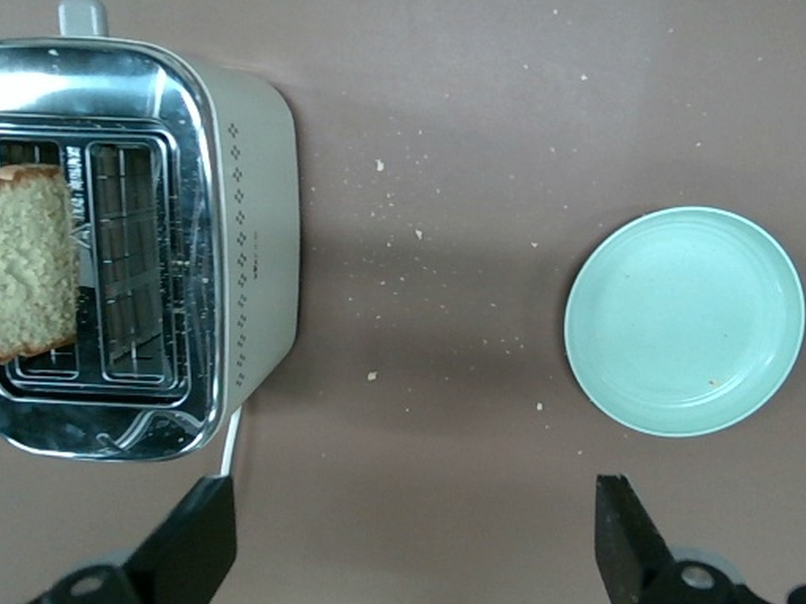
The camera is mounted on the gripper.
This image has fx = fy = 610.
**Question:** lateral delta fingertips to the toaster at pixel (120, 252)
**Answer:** left by 186 mm

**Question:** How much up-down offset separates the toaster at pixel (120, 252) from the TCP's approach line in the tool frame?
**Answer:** up by 48 mm

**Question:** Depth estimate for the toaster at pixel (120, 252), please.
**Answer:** approx. 356 mm

